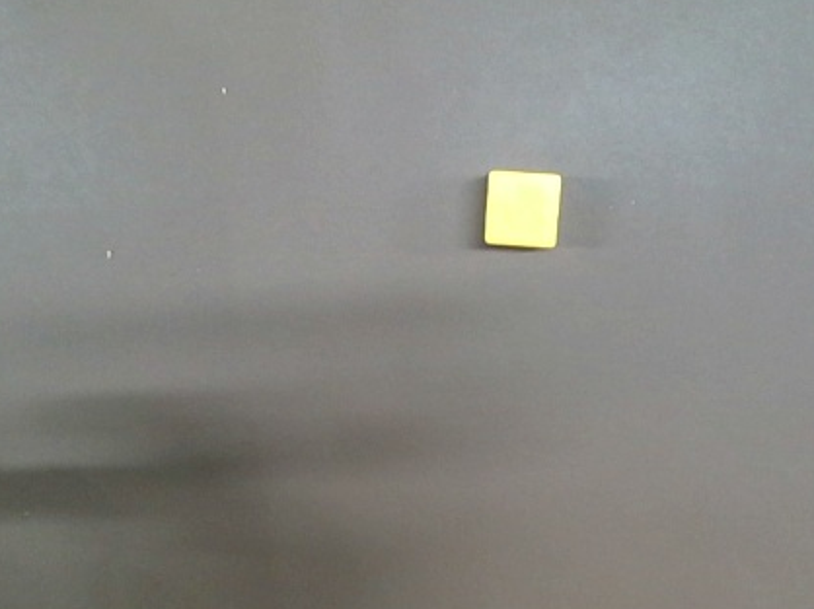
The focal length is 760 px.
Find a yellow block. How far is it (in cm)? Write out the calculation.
Position in the image: (522, 201)
Edge pixels: (520, 245), (525, 171)
Span in the image = sqrt((525 - 520)^2 + (245 - 171)^2) = 74 px
Real span ≈ 5.1 cm
Distance from the camera = focal length * real span / span in the image = 760 * 5.1 / 74 = 52.4 cm
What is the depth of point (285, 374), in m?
0.603
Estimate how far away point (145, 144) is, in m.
0.562
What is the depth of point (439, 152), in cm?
55.9
